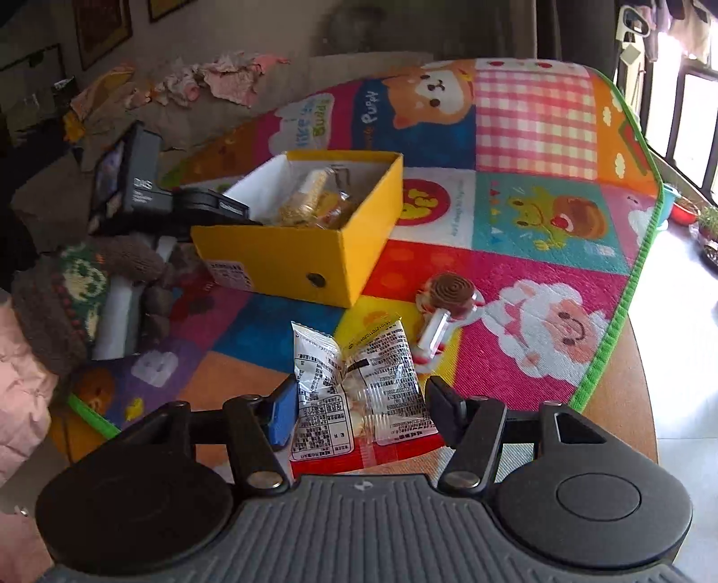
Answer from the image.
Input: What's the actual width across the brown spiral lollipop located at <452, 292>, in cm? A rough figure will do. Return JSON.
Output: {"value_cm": 4}
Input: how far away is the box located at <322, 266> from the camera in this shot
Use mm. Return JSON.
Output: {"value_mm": 264}
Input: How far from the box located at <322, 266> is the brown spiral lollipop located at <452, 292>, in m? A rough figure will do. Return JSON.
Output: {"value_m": 0.11}
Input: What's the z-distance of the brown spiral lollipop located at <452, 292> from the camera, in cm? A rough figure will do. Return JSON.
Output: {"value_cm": 28}
